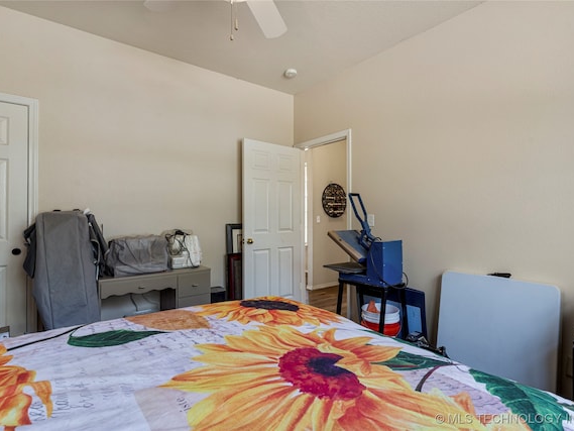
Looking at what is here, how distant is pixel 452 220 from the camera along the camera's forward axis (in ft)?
8.12

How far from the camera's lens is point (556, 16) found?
1934 mm

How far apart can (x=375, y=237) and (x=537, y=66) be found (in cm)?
167

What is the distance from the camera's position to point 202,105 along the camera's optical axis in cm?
348

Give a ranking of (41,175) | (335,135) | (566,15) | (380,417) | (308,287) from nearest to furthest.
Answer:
(380,417) < (566,15) < (41,175) < (335,135) < (308,287)

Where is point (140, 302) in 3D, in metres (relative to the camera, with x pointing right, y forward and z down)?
(-1.43, 3.10, 0.85)

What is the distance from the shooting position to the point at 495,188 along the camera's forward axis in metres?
2.21

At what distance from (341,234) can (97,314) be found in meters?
2.03

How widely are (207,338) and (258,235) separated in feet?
7.95

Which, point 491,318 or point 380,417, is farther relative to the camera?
point 491,318

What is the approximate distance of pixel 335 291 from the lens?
511cm

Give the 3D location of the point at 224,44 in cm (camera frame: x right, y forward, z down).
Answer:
(-59, 297, -161)

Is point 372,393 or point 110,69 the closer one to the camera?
point 372,393

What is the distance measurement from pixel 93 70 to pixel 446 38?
310 cm

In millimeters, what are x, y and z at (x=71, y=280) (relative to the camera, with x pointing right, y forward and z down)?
(-1613, 2383, 483)

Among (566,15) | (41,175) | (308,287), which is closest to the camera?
(566,15)

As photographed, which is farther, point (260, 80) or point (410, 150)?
point (260, 80)

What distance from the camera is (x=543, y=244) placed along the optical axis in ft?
6.54

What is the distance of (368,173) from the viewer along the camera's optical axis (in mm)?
3164

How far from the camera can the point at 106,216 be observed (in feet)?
9.64

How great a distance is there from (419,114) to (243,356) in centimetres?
252

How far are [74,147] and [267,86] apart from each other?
7.27 ft

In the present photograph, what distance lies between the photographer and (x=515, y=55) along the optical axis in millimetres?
2112
